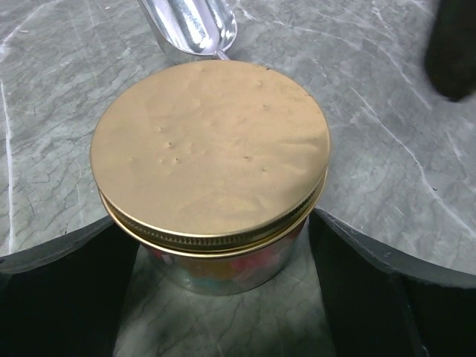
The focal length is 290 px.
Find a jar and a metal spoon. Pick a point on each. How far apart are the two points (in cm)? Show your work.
Jar: pixel (210, 152), depth: about 9.4 cm
Metal spoon: pixel (192, 27), depth: about 22.1 cm
Difference across the image: about 11.1 cm
Depth difference = 22.1 - 9.4 = 12.7 cm
Distance = sqrt(difference across the image^2 + depth difference^2) = sqrt(11.1^2 + 12.7^2) = 16.9 cm
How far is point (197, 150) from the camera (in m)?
0.094
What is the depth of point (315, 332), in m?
0.124
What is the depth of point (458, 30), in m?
0.061
